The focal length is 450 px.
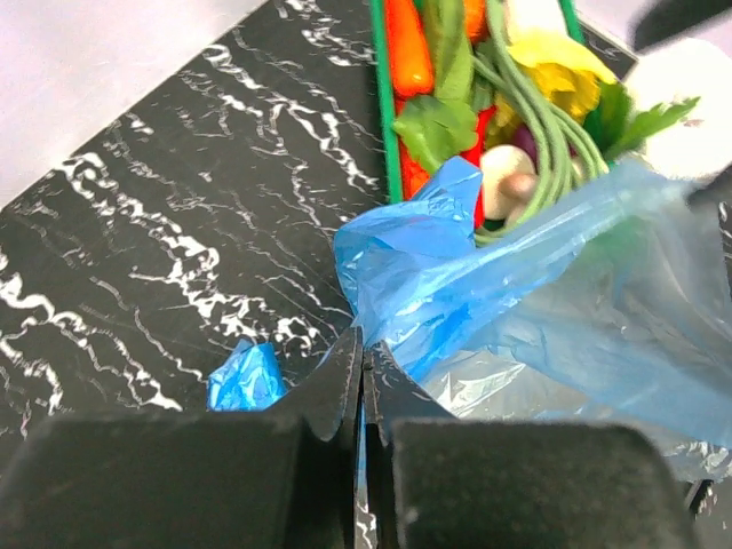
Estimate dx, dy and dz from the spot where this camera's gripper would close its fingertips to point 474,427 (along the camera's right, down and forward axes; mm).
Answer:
(10, -8, -116)

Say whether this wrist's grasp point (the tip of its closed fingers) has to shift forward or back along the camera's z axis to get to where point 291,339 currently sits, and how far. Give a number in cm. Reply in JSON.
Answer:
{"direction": "forward", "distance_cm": 30.7}

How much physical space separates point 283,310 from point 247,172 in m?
0.168

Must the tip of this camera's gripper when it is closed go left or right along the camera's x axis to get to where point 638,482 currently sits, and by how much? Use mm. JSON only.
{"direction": "right", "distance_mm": 21}

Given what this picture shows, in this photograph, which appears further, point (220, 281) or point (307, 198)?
point (307, 198)

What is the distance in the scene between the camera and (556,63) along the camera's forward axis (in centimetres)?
45.7

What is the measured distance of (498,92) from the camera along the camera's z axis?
19.87 inches

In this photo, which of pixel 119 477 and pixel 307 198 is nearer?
pixel 119 477

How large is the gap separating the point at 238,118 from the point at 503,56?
30.8 centimetres

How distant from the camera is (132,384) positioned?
1.416 feet

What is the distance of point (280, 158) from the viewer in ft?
1.694

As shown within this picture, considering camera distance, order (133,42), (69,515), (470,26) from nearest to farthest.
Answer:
(69,515) < (133,42) < (470,26)

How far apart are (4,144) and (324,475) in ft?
1.770

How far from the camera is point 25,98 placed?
0.419 m

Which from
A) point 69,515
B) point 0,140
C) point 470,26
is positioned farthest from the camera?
point 470,26

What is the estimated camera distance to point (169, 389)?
43.3 centimetres

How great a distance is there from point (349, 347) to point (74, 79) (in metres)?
0.489

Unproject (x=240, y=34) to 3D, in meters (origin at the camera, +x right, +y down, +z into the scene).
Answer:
(-0.162, -0.311, 0.564)

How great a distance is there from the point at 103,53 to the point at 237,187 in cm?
18.5

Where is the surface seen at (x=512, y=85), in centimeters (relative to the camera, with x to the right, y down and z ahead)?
(15.4, -20.5, 46.9)

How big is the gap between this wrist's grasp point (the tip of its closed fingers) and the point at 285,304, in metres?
0.328

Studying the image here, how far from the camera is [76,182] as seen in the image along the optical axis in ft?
1.603

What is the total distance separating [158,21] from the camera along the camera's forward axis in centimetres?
47.9

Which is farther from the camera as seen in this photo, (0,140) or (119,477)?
(0,140)

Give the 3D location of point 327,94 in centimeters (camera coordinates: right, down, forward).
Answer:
(-4.9, -22.7, 54.7)

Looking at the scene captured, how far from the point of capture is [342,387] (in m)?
0.092

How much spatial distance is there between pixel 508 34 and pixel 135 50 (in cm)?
42.2
